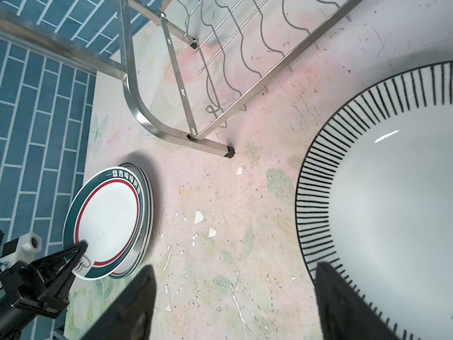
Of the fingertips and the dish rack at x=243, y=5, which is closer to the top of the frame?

the dish rack at x=243, y=5

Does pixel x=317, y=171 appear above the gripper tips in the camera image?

yes

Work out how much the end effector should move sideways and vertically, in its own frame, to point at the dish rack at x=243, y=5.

2.0 centimetres right / 10.0 centimetres up

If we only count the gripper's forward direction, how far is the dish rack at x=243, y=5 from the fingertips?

approximately 37.9 centimetres

